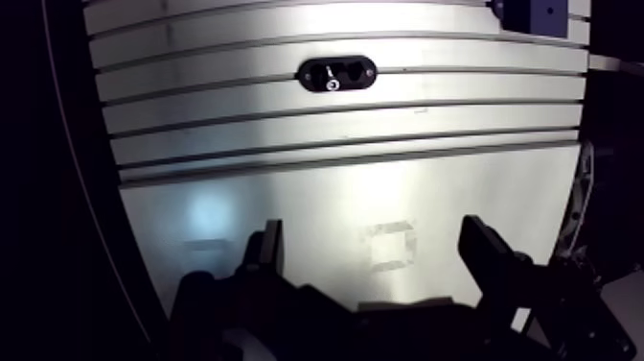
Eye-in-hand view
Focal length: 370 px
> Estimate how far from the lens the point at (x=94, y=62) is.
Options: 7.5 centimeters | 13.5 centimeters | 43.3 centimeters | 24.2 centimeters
43.3 centimeters
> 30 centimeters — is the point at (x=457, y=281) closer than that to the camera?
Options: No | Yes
No
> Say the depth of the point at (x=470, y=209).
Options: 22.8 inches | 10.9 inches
22.8 inches
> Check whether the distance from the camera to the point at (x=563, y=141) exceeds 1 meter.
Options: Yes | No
No
